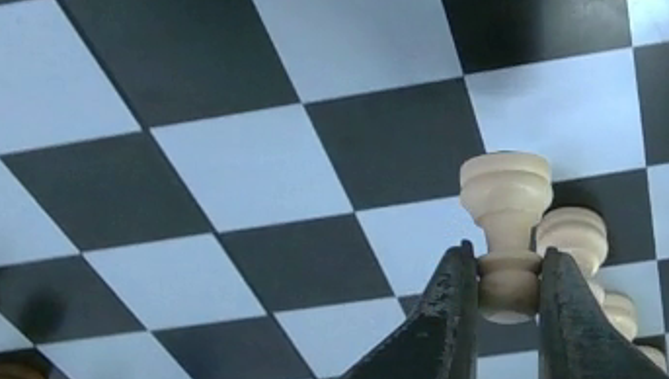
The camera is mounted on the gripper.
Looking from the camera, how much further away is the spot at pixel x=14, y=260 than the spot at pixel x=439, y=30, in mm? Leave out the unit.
63

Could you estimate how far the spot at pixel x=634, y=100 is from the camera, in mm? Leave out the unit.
154

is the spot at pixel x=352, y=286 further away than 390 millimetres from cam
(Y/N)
N

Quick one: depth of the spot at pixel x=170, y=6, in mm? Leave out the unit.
154

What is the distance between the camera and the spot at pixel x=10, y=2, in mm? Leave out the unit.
158

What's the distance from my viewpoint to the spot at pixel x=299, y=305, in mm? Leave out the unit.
214

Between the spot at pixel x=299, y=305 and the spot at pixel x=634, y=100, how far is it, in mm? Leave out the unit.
99

